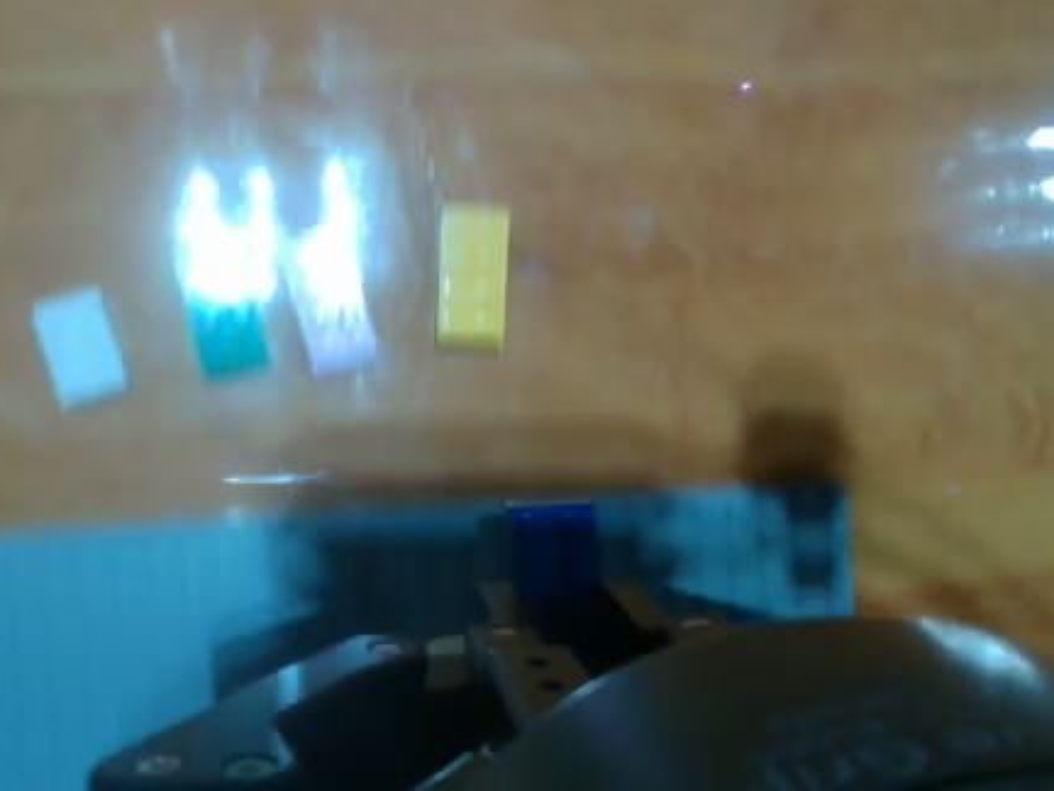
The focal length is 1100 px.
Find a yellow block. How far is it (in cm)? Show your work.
Location: (476, 279)
Edge pixels: (469, 349), (476, 202)
Apparent size = √((476 - 469)² + (349 - 202)²) = 147 px
Physical size ≈ 3.5 cm
Depth = focal length · physical size / apparent size = 1100 · 3.5 / 147 = 26.2 cm
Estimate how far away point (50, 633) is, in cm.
26.2
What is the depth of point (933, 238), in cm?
27.7
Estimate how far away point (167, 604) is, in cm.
26.4
